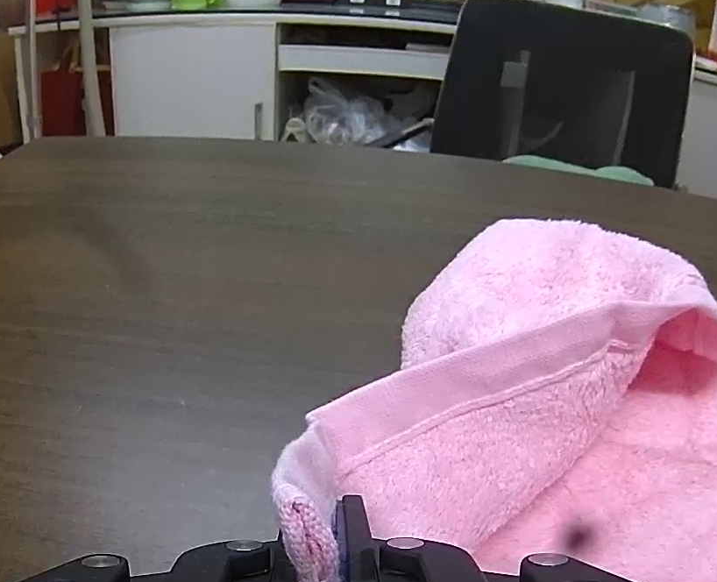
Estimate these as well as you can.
Prompt: Which object, the spot at pixel (207, 531) or the spot at pixel (70, 184), has more distance to the camera?
Response: The spot at pixel (70, 184).

Prompt: Quick one: depth of the spot at pixel (332, 110)?
Response: 1.537 meters.

Prompt: Need depth of the spot at pixel (455, 71) from the camera.
Response: 1.144 meters.

Prompt: How far is the spot at pixel (24, 405) from where the picture was taken?
Response: 0.232 meters.

Prompt: depth from camera for the spot at pixel (442, 385)
Response: 0.170 meters.

